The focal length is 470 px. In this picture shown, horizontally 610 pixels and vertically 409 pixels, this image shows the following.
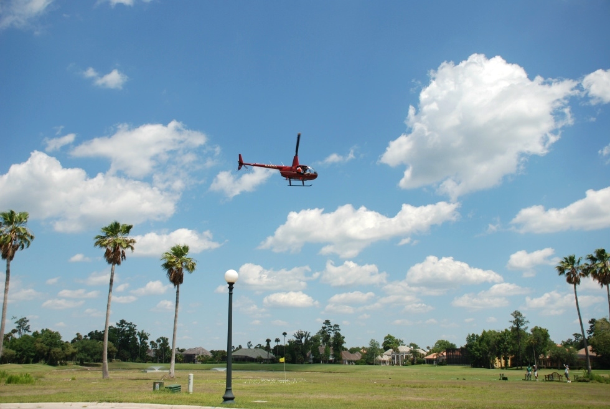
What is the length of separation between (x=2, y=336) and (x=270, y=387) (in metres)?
28.3

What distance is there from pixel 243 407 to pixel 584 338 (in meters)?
60.8

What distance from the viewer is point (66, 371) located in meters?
73.9

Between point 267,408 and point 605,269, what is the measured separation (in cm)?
5784

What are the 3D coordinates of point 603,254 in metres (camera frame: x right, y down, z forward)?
(38.94, 6.46, 60.88)

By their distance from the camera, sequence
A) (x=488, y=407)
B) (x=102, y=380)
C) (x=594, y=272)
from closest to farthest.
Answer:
1. (x=488, y=407)
2. (x=102, y=380)
3. (x=594, y=272)

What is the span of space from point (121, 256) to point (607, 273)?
59651 mm

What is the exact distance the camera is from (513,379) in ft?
189

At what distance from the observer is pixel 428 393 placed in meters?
32.5

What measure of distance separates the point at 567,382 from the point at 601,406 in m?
29.3

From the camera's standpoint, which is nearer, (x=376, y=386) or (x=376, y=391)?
(x=376, y=391)

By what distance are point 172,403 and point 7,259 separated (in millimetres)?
35584

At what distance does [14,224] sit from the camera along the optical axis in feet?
157

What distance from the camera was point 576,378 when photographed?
5244 cm

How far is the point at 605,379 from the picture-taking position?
49312 millimetres

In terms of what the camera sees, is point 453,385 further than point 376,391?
Yes

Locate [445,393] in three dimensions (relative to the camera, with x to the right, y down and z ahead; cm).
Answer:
(962, 1289, 3183)

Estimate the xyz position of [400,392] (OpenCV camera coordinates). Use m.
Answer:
(6.80, 13.35, 33.19)

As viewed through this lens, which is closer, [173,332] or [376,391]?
[376,391]

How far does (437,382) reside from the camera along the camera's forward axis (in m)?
48.4

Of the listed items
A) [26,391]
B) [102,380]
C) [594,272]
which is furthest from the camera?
[594,272]

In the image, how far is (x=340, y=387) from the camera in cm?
3897

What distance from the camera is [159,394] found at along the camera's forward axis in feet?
84.6
